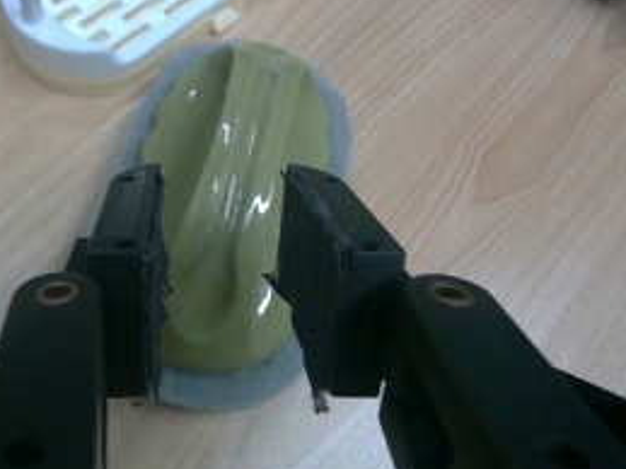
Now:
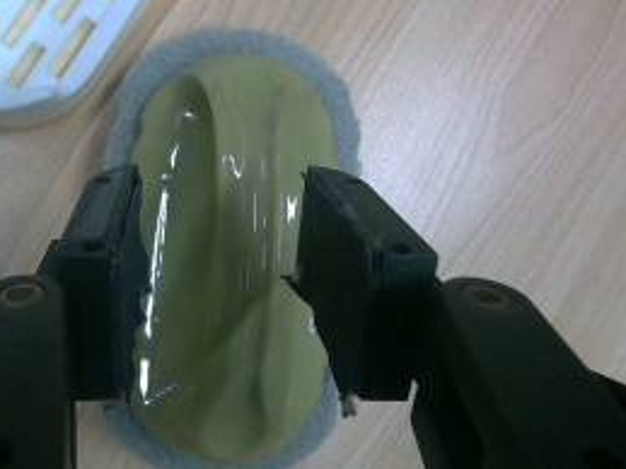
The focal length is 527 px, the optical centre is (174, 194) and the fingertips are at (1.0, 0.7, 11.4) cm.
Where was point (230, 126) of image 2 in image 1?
[238, 91]
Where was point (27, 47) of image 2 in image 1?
[97, 30]
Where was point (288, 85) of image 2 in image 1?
[298, 72]
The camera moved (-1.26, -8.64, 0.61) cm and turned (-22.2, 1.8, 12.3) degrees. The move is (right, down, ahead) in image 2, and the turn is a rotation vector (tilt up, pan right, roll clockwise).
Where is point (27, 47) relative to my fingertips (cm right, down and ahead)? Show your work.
Same point in image 1: (97, 30)
Lens distortion: small
Without the rotation = (97, 30) rotated by (22.2, -1.8, -12.3) degrees = (-6, -211)
Disparity in y = -211 - 47 = -258 px
Pixels from centre = -211 - 194 = -405 px
Depth = (focal length * move down - pixels from centre * move ahead) / disparity = (527 * (-8.64) - (-405) * 0.61) / (-258) = (-4553.28 - (-247.05)) / (-258) = -4306.23 / (-258) = 16.7 cm
Right of the camera = (x - centre x) * depth / focal length = (27 - 174) * 16.7 / 527 = -4.7 cm
Down from the camera = (y - centre y) * depth / focal length = (47 - 194) * 16.7 / 527 = -4.7 cm
Offset = (right, down, depth) - fingertips = (-4.7, -4.7, 16.7) - (1.0, 0.7, 11.4) = (-5.7, -5.4, 5.3) cm
Is that point where the fingertips would close? no
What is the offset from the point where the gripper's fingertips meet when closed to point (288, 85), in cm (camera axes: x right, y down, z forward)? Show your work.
Same point in image 1: (298, 72)
Lens distortion: small
Without the rotation = (298, 72) rotated by (22.2, -1.8, -12.3) degrees = (245, -204)
Disparity in y = -204 - 85 = -289 px
Pixels from centre = -204 - 194 = -398 px
Depth = (focal length * move down - pixels from centre * move ahead) / disparity = (527 * (-8.64) - (-398) * 0.61) / (-289) = (-4553.28 - (-242.78)) / (-289) = -4310.5 / (-289) = 14.9 cm
Right of the camera = (x - centre x) * depth / focal length = (288 - 174) * 14.9 / 527 = 3.2 cm
Down from the camera = (y - centre y) * depth / focal length = (85 - 194) * 14.9 / 527 = -3.1 cm
Offset = (right, down, depth) - fingertips = (3.2, -3.1, 14.9) - (1.0, 0.7, 11.4) = (2.2, -3.8, 3.5) cm
Is that point where the fingertips would close? no
